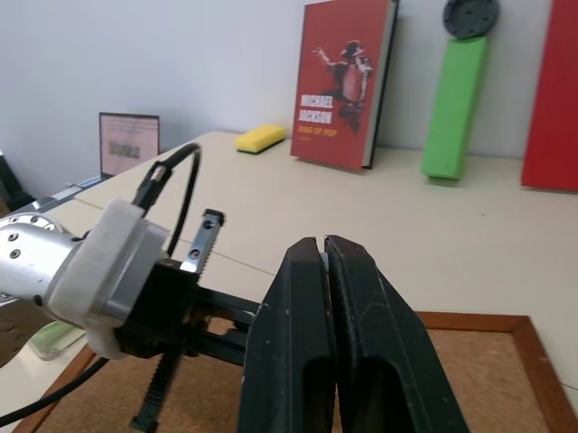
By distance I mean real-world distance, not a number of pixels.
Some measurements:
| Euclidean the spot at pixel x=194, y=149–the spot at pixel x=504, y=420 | 266 millimetres. |
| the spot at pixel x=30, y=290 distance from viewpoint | 189 millimetres. |
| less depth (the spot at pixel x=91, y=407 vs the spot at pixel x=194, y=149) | The spot at pixel x=194, y=149. |
